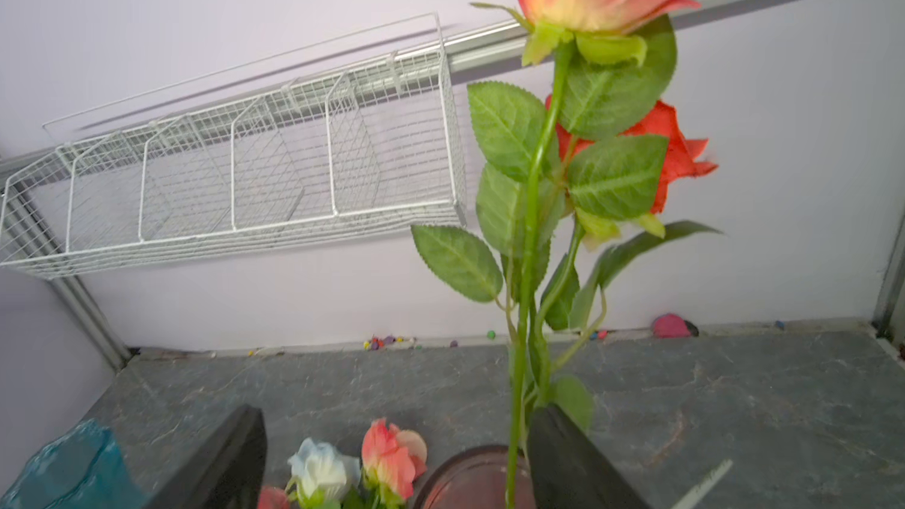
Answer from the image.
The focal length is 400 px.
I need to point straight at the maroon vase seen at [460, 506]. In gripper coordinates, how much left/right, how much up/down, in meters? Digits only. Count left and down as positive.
(-0.038, 0.166)
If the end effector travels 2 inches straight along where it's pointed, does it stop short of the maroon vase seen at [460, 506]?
yes
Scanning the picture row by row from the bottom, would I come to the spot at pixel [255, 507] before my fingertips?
yes
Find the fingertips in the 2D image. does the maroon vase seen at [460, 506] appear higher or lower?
lower
